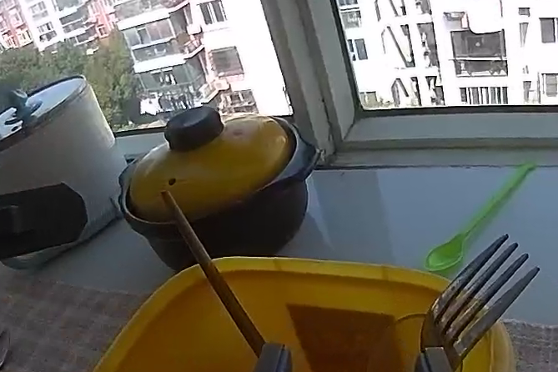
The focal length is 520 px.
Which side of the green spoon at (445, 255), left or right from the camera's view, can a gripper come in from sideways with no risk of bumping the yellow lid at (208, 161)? right
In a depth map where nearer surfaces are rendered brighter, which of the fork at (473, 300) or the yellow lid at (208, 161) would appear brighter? the fork
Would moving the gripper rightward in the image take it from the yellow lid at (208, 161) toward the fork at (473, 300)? yes
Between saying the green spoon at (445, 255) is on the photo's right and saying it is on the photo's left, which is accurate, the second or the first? the first
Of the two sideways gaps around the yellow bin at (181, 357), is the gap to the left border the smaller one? yes
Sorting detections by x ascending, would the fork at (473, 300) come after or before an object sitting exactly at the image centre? after
